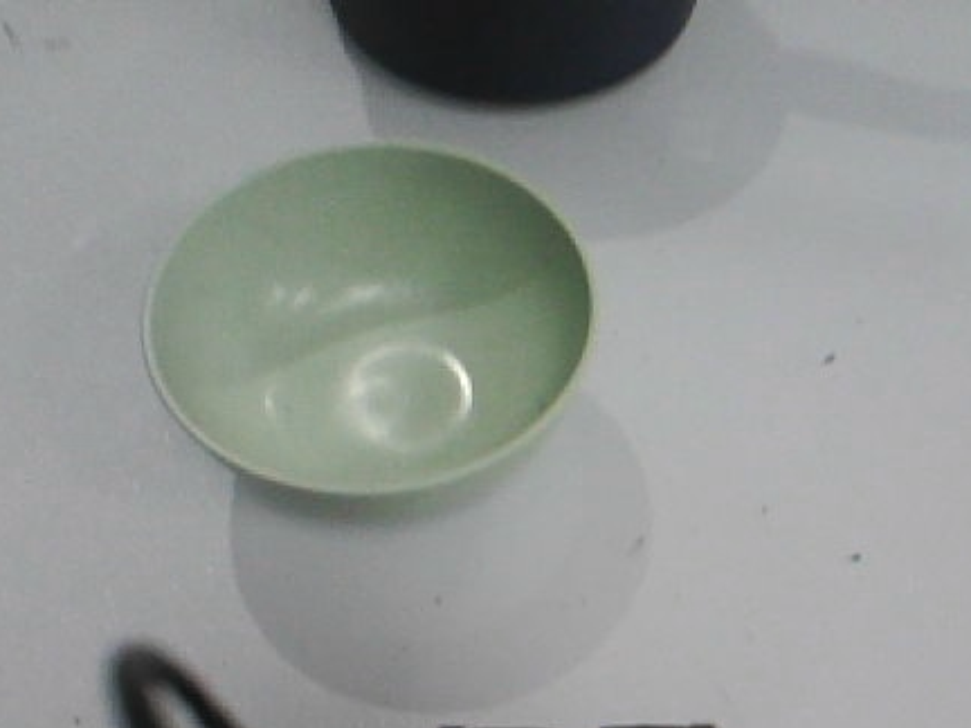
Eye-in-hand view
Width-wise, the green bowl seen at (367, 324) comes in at 13.4 centimetres.
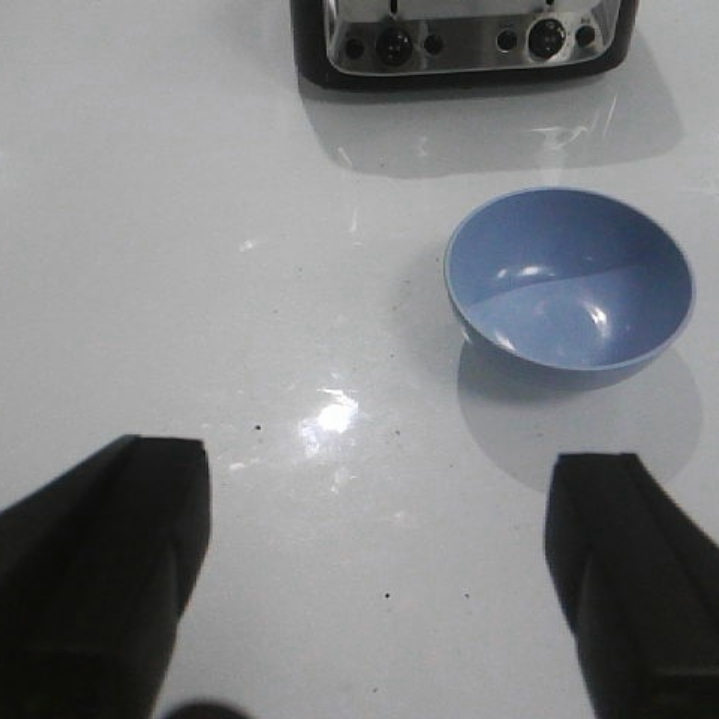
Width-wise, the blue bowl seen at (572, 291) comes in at 13.2 centimetres.
